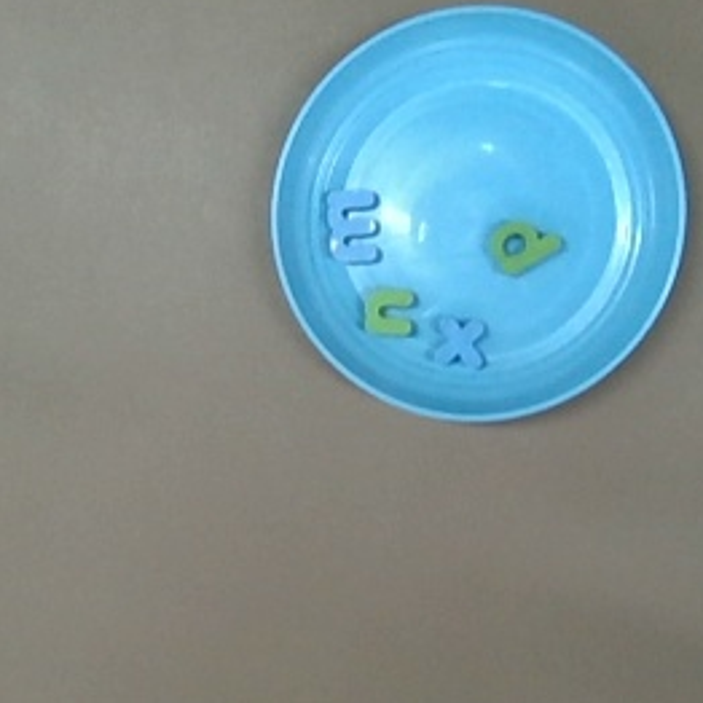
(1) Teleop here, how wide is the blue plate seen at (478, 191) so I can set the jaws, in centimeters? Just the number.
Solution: 19.9
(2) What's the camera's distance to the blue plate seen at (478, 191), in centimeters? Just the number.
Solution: 52.2
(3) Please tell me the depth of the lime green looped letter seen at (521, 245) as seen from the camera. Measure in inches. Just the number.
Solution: 20.5
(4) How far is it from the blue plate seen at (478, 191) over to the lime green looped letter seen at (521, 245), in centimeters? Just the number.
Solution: 3.5
